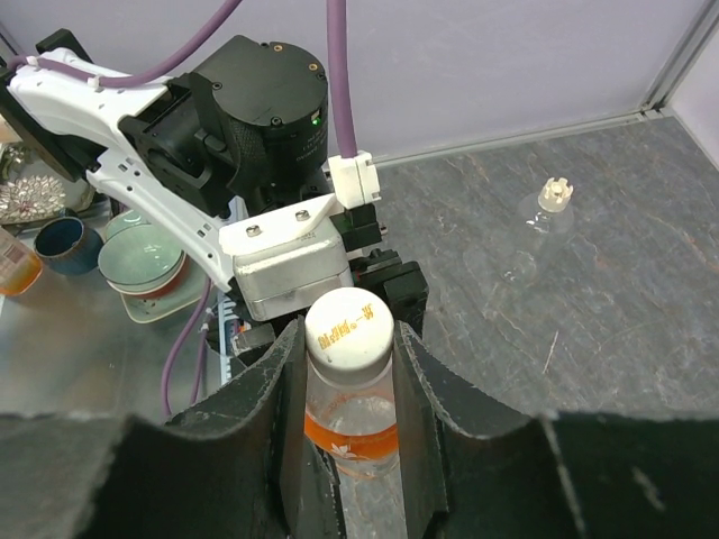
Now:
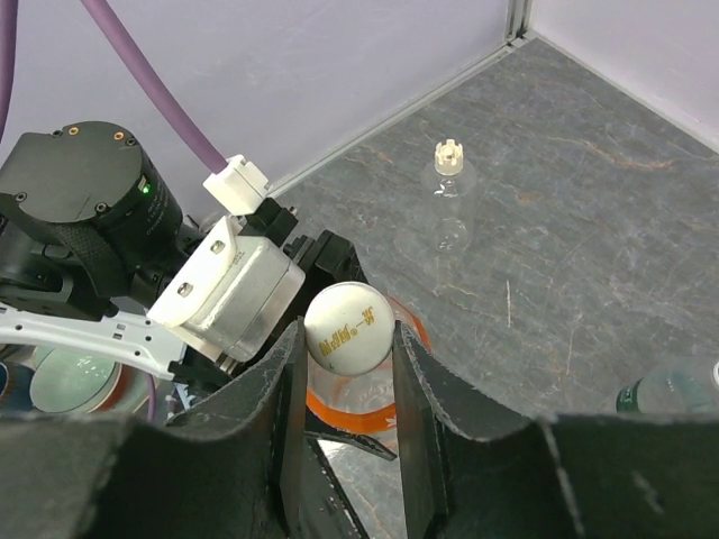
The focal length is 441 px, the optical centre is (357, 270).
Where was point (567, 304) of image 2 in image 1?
[607, 376]
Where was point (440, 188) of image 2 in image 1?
[534, 219]
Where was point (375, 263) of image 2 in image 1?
[439, 266]
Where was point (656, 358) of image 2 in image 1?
hidden
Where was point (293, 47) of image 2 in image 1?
[444, 40]
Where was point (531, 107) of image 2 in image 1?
[642, 180]
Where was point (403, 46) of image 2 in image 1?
[542, 77]
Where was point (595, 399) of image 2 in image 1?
hidden
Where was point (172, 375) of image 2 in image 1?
[230, 289]
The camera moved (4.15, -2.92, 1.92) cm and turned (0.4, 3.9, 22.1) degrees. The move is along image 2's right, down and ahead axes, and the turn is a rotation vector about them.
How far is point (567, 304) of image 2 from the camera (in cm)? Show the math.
In image 1: (607, 376)
Lens distortion: small
With the camera's turn undone = (607, 376) rotated by (-0.4, -3.9, -22.1) degrees = (591, 283)
Disparity in x = 591 - 567 = 24 px
Pixels from centre = 591 - 357 = 234 px
Depth = (focal length × move right - pixels from centre × move ahead) / disparity = (441 × 4.15 - 234 × 1.92) / 24 = (1830.15 - 449.28) / 24 = 1380.87 / 24 = 57.5 cm
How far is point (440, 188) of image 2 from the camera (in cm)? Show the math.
In image 1: (534, 219)
Lens distortion: small
With the camera's turn undone = (534, 219) rotated by (-0.4, -3.9, -22.1) degrees = (470, 167)
Disparity in x = 470 - 440 = 30 px
Pixels from centre = 470 - 357 = 113 px
Depth = (focal length × move right - pixels from centre × move ahead) / disparity = (441 × 4.15 - 113 × 1.92) / 30 = (1830.15 - 216.96) / 30 = 1613.19 / 30 = 53.8 cm
